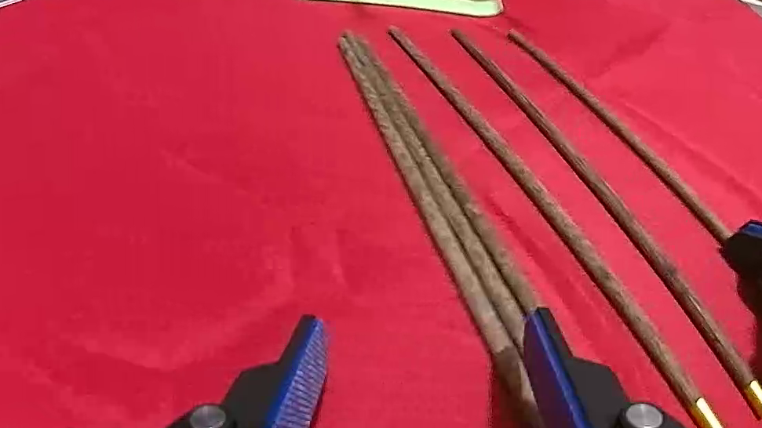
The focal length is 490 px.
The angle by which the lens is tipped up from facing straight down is 39 deg.
